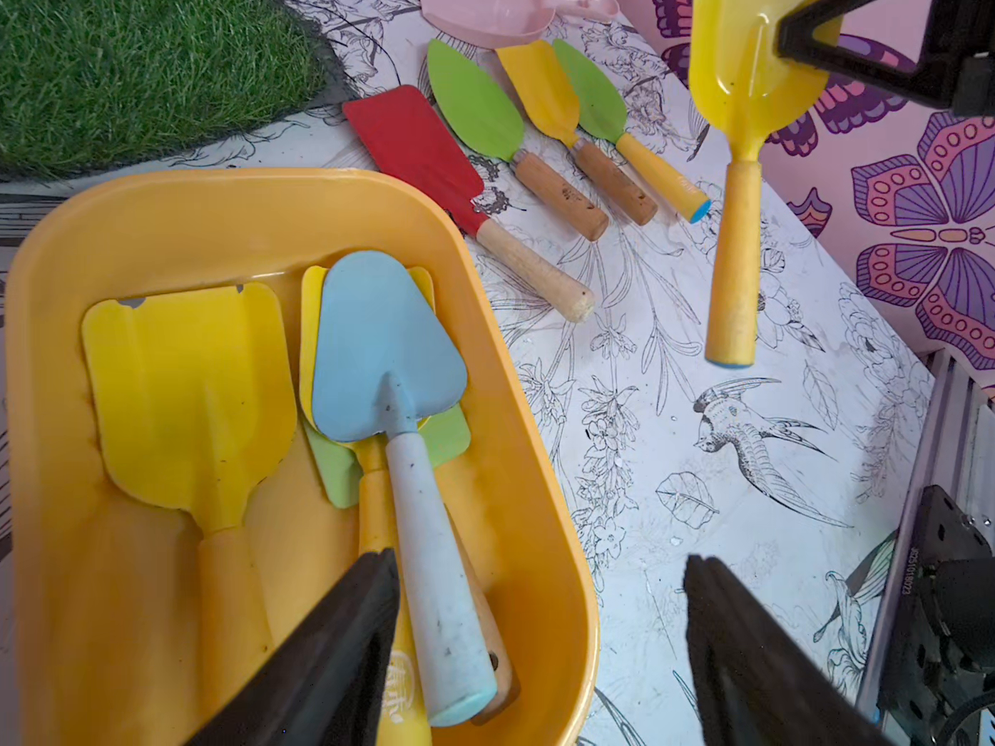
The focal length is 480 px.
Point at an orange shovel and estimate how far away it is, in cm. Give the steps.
Pixel: (541, 85)
Edges: (516, 46), (633, 221)
Span in pixels = sqrt((633 - 516)**2 + (221 - 46)**2) = 211 px
True span ~ 17.3 cm
Distance from the camera = focal length * true span / span in pixels = 480 * 17.3 / 211 = 39.4 cm
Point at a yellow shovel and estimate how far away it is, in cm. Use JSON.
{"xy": [735, 274], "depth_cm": 24.4}
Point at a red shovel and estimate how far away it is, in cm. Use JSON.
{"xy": [413, 142], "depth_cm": 32.2}
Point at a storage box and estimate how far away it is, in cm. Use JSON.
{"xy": [193, 217], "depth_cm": 20.6}
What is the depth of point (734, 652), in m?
0.078
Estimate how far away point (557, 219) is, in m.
0.371
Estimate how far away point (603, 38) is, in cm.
52.7
